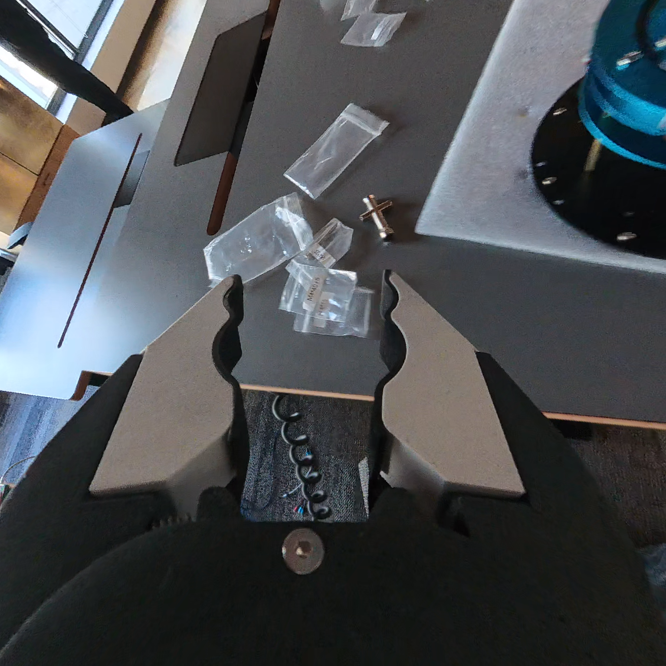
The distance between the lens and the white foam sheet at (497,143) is 25.4 centimeters.
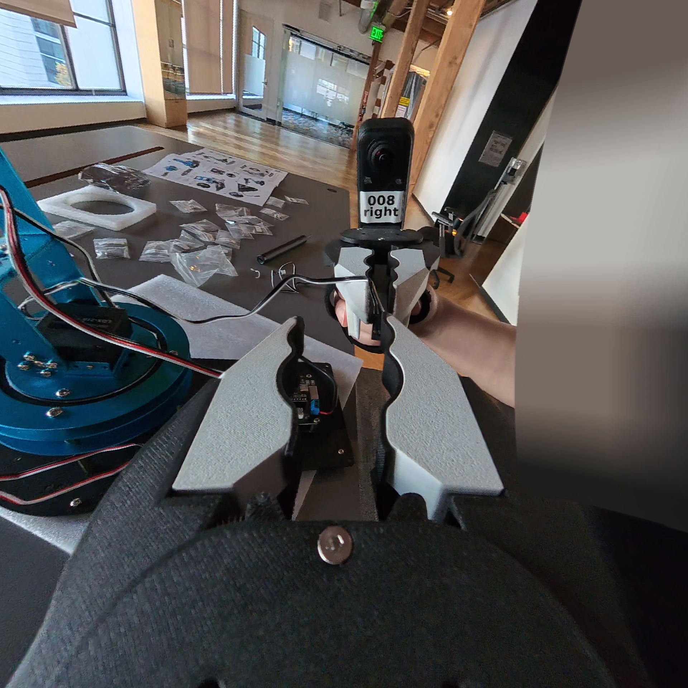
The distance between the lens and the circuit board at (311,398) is 27.9 centimeters.
